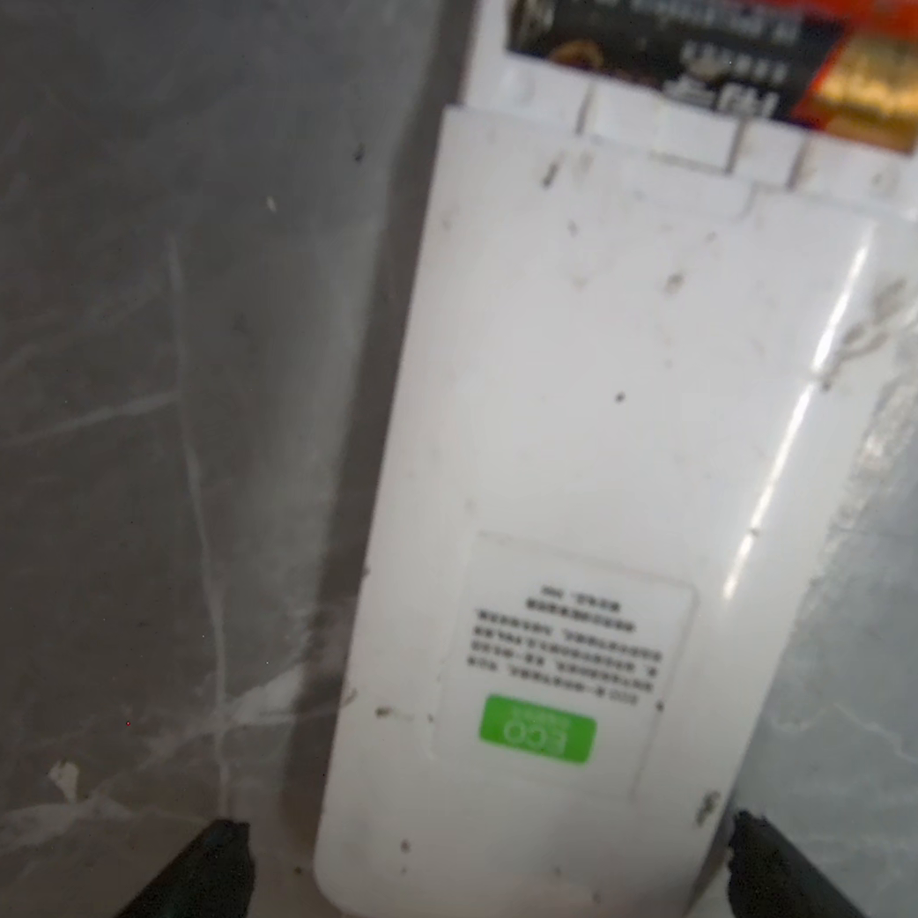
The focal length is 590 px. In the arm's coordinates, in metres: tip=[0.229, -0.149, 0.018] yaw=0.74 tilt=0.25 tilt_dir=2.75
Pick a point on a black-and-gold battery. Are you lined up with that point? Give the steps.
Black-and-gold battery: pixel (768, 62)
Where the gripper would land: (486, 859)
Gap right in the image: about 0.031 m
Gap up in the image: about 0.100 m
Image right, in the arm's axes = (cos(yaw), sin(yaw)) = (cos(0.74), sin(0.74)) = (0.738, 0.674)
Image up, in the arm's axes = (-sin(yaw), cos(yaw)) = (-0.674, 0.738)
Move = gap right * image right + gap up * image up = 0.031 * (0.738, 0.674) + 0.100 * (-0.674, 0.738) = (-0.045, 0.095) m
Goal = tip + move = (0.229, -0.149) + (-0.045, 0.095) = (0.184, -0.054) m
Length of the move = sqrt((-0.045)^2 + 0.095^2) = 0.105 m
Lined up (within 0.02 m)? 0.105 >= 0.02, so no
